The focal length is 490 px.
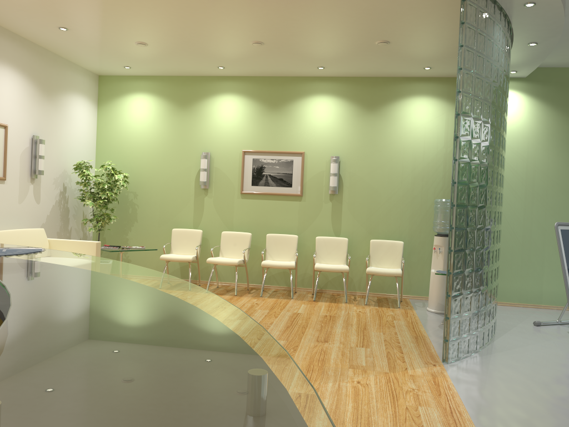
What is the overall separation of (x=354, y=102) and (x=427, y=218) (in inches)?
82.2

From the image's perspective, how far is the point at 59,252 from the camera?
1711mm

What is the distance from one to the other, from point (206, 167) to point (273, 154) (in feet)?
3.54

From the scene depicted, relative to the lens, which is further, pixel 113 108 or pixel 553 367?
pixel 113 108

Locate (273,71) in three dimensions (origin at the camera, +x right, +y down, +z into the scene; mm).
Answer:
(-164, -2155, 7479)

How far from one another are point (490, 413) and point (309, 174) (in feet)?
16.1

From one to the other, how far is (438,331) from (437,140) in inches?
122

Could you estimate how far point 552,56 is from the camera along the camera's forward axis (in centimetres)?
667

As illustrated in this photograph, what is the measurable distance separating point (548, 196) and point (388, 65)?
3.00 m

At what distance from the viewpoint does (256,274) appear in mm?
7838

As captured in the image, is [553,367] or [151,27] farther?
[151,27]

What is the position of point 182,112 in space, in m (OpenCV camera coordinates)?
(-1.66, -1.64, 8.00)

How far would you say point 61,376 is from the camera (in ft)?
1.80

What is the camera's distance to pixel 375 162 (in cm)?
753

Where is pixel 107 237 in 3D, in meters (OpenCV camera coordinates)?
(-2.95, 0.40, 8.23)

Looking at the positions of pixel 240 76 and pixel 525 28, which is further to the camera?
pixel 240 76

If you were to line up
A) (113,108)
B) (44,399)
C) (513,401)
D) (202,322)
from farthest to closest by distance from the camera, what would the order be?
1. (113,108)
2. (513,401)
3. (202,322)
4. (44,399)

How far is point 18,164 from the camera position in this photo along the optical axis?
21.0ft

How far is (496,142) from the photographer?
4.94m

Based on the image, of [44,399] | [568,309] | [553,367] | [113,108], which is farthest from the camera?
[113,108]

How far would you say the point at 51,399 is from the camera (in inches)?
19.1

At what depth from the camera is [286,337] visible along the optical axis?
196 inches

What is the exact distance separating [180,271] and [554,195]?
580 centimetres
